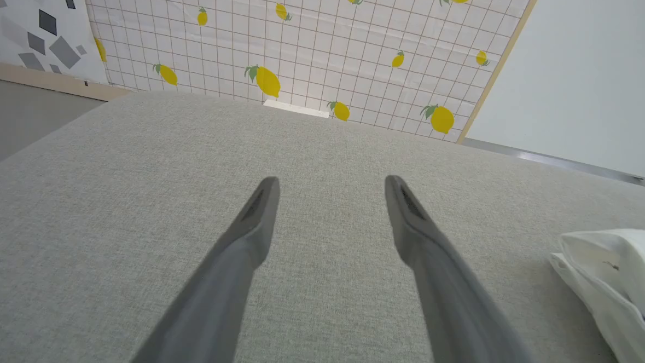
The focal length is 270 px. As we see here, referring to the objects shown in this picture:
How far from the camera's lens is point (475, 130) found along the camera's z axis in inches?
41.84

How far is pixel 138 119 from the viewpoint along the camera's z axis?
313 mm

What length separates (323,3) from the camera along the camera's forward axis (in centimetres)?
69.2

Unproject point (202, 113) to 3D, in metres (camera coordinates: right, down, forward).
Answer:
(-0.156, -0.089, 0.345)

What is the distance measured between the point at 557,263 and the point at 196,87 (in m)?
0.979

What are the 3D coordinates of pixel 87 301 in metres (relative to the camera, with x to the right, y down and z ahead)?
(-0.137, 0.070, 0.154)

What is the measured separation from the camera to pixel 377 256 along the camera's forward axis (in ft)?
0.692

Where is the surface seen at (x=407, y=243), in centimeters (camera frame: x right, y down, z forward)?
(2.7, 2.0, 8.7)

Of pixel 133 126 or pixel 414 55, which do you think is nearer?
pixel 133 126

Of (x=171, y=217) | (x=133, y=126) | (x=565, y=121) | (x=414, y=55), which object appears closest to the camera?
(x=171, y=217)

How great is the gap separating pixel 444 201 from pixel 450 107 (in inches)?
26.51

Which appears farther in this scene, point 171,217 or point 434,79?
point 434,79

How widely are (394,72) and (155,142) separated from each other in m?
0.700

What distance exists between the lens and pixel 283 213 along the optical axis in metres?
0.231

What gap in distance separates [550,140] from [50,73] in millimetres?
1911

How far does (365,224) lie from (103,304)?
186mm

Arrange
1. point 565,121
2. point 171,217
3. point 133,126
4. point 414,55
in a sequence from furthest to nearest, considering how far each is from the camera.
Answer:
point 565,121 → point 414,55 → point 133,126 → point 171,217

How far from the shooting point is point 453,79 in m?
0.781

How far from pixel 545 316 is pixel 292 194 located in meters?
0.215

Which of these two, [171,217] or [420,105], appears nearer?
[171,217]

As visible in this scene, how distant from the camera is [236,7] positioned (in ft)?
2.358

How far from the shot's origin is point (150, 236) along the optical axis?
0.636ft

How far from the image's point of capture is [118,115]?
31.6 cm
